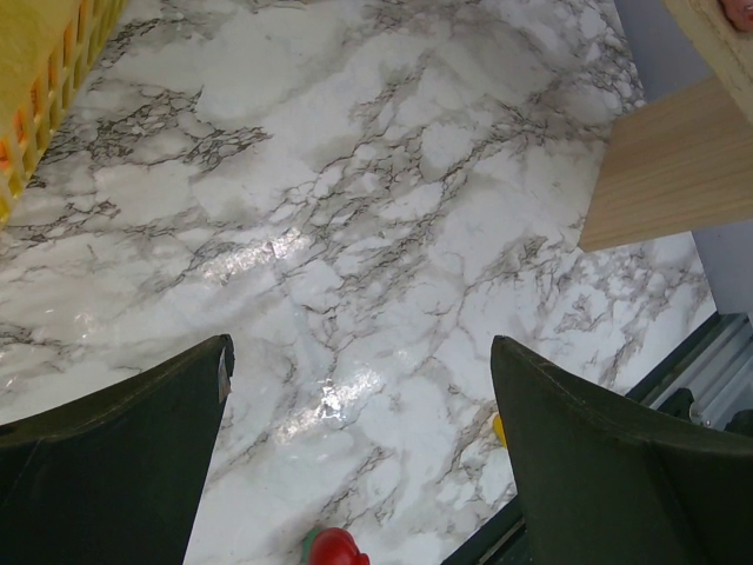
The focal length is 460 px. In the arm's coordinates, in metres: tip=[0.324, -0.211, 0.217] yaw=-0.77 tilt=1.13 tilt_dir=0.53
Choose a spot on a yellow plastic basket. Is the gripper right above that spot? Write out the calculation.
Yellow plastic basket: pixel (53, 40)
Where the gripper would land: (228, 361)
Gap right in the picture ≈ -0.103 m
Gap up in the picture ≈ 0.127 m
Picture right, in the arm's axes = (cos(yaw), sin(yaw)) = (cos(-0.77), sin(-0.77)) = (0.718, -0.696)
Picture up, in the arm's axes = (-sin(yaw), cos(yaw)) = (0.696, 0.718)
Move = gap right × picture right + gap up × picture up = -0.103 × (0.718, -0.696) + 0.127 × (0.696, 0.718) = (0.014, 0.163) m
Goal = tip + move = (0.324, -0.211) + (0.014, 0.163) = (0.338, -0.048) m
Length of the move = √(0.014² + 0.163²) = 0.164 m
Lined up (within 0.02 m)? 0.164 ≥ 0.02, so no
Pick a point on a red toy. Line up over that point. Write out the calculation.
Red toy: pixel (333, 546)
Where the gripper would land: (228, 361)
Gap right in the picture ≈ 0.065 m
Gap up in the picture ≈ -0.121 m
Picture right, in the arm's axes = (cos(yaw), sin(yaw)) = (cos(-0.77), sin(-0.77)) = (0.718, -0.696)
Picture up, in the arm's axes = (-sin(yaw), cos(yaw)) = (0.696, 0.718)
Move = gap right × picture right + gap up × picture up = 0.065 × (0.718, -0.696) + (-0.121) × (0.696, 0.718) = (-0.038, -0.132) m
Goal = tip + move = (0.324, -0.211) + (-0.038, -0.132) = (0.286, -0.343) m
Length of the move = √((-0.038)² + (-0.132)²) = 0.137 m
Lined up before the move (within 0.02 m)? 0.137 ≥ 0.02, so no
